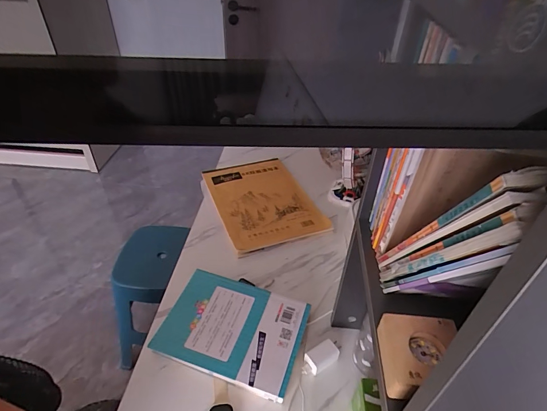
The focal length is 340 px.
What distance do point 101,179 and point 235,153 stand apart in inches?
65.41

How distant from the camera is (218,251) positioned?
82.3cm

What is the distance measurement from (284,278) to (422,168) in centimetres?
48.7

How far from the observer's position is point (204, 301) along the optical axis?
0.678m

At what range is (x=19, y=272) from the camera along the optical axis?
5.885ft

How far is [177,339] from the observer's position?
614mm

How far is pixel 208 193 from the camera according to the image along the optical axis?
1.002 m

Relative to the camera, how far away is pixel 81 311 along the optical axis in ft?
5.157

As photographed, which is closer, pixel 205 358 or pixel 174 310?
pixel 205 358

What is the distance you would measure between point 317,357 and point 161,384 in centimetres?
27.5

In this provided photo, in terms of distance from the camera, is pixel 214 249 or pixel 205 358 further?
pixel 214 249

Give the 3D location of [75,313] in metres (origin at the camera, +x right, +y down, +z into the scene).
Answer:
(-0.909, 0.493, 1.566)

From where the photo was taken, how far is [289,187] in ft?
3.294

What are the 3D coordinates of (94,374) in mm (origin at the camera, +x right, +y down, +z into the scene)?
(-702, 663, 1341)

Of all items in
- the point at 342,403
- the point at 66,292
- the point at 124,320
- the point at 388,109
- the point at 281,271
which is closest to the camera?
the point at 388,109

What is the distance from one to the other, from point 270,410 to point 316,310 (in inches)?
8.34

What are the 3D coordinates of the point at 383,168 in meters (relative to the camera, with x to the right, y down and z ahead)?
(0.138, -0.046, 0.428)

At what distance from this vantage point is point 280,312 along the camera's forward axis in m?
0.661

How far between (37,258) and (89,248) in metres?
0.255

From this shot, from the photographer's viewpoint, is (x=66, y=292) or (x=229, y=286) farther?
(x=66, y=292)

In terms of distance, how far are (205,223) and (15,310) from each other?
128.0 centimetres

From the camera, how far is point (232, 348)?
0.605 meters

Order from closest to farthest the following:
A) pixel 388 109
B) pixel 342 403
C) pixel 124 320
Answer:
pixel 388 109 → pixel 342 403 → pixel 124 320
